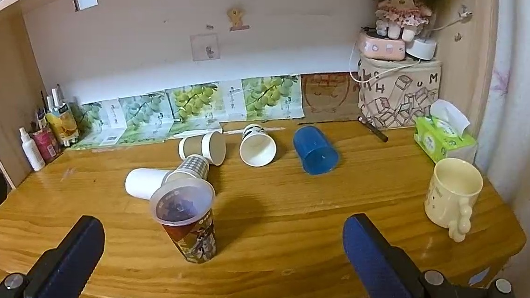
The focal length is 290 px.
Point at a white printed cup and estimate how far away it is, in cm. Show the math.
Pixel: (257, 145)
Opposite edges: (240, 142), (277, 150)
Size in the image = sqrt((277 - 240)^2 + (150 - 142)^2) = 38 px
True size ≈ 7.5 cm
Distance from the camera = focal length * true size / size in the image = 290 * 7.5 / 38 = 57.2 cm
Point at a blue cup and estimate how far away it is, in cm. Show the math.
Pixel: (315, 151)
Opposite edges: (300, 161), (328, 139)
Size in the image = sqrt((328 - 300)^2 + (161 - 139)^2) = 36 px
True size ≈ 6.7 cm
Distance from the camera = focal length * true size / size in the image = 290 * 6.7 / 36 = 54.0 cm
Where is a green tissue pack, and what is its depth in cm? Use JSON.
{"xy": [442, 138], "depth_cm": 44.0}
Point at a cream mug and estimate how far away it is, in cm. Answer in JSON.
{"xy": [453, 194], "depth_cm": 31.1}
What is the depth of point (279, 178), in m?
0.54
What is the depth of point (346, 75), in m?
0.70
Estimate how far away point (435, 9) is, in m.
0.47
